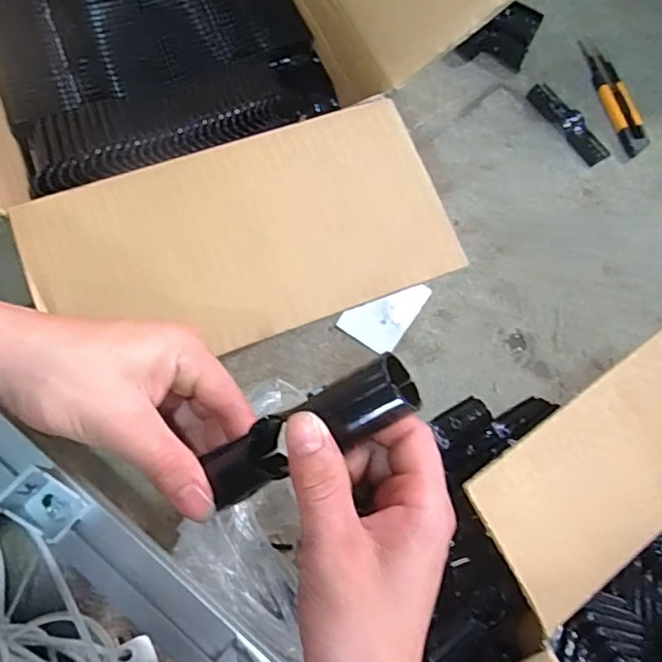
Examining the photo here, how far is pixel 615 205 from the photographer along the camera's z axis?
2.248 feet

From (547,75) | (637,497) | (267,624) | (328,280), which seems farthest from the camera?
(547,75)

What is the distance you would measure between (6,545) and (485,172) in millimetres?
662

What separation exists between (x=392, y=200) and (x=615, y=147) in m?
0.485

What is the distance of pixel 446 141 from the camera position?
72.1cm

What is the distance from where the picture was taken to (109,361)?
0.262m

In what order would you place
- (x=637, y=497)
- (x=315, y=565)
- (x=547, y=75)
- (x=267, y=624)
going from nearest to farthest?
1. (x=315, y=565)
2. (x=637, y=497)
3. (x=267, y=624)
4. (x=547, y=75)

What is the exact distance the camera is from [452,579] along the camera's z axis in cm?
47.7

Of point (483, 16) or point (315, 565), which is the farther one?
point (483, 16)

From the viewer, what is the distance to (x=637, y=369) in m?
0.416

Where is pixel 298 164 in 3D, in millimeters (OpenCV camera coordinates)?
(-21, -109, 371)

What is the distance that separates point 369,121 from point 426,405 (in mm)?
316

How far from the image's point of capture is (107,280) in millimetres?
342

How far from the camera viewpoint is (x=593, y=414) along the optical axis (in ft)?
1.326

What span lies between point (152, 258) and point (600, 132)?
621 mm

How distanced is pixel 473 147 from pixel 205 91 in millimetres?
355

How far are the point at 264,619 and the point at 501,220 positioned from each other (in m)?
0.506

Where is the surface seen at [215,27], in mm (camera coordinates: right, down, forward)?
(-105, -276, 520)

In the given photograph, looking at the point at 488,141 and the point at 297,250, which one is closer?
the point at 297,250

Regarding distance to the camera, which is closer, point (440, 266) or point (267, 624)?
point (440, 266)

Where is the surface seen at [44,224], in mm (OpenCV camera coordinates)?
(-177, -66, 352)

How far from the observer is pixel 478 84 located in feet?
2.446

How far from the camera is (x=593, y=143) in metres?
0.712
